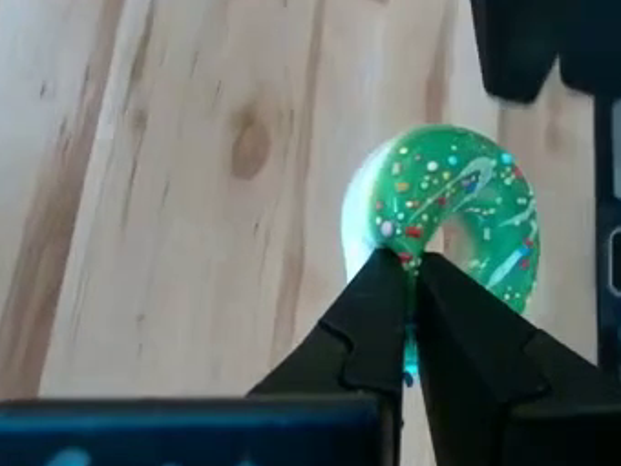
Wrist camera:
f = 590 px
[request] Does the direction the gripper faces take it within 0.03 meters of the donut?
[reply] yep
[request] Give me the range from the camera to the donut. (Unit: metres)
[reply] 0.119
